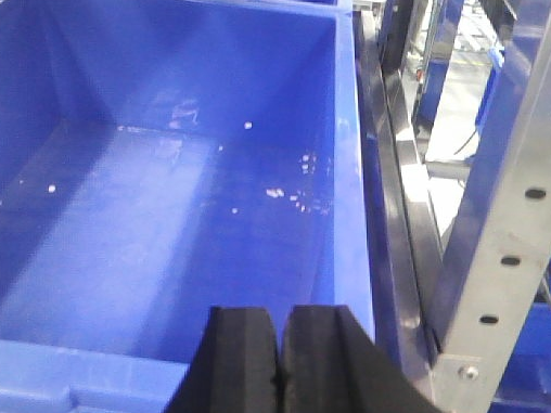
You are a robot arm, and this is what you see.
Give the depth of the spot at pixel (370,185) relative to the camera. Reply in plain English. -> Its depth is about 25.2 inches.
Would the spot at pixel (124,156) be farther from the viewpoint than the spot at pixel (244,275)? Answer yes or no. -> Yes
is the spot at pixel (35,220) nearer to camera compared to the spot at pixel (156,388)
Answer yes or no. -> No
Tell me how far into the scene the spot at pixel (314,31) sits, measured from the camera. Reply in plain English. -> The depth is 22.0 inches.
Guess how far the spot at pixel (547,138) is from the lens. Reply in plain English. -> Maybe 12.0 inches.
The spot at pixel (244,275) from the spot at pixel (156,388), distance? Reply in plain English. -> 10.8 inches
